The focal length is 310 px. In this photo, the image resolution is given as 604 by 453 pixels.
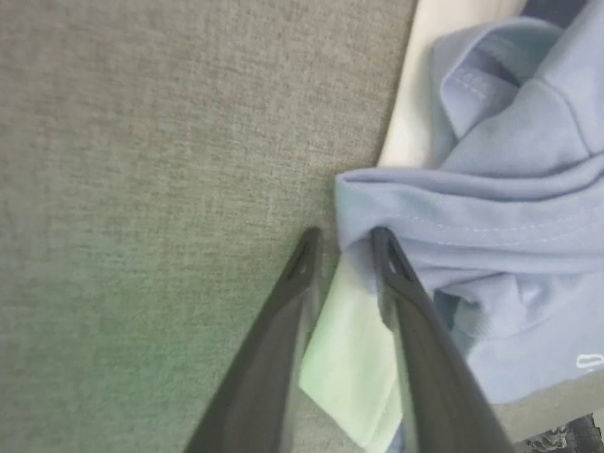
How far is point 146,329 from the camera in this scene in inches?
3.62

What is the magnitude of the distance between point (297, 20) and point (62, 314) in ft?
0.333

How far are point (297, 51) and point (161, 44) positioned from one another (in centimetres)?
3.5

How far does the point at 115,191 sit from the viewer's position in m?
0.082

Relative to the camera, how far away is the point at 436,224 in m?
0.102

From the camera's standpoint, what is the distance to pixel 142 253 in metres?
0.087

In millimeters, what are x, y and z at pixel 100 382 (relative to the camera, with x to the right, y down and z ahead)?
(-57, 44, 92)

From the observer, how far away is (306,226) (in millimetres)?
98

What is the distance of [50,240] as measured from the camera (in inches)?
3.20

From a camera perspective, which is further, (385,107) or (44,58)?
(385,107)

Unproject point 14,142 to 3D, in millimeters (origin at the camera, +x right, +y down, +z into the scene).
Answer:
(-67, -20, 75)

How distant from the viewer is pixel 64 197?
80 millimetres

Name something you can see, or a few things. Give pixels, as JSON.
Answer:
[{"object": "garment", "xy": [563, 220]}]

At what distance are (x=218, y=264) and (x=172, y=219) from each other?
1.8 centimetres

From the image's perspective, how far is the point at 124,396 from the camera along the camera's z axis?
0.313 ft

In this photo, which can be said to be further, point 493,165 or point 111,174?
point 493,165

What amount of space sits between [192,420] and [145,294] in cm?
4.6
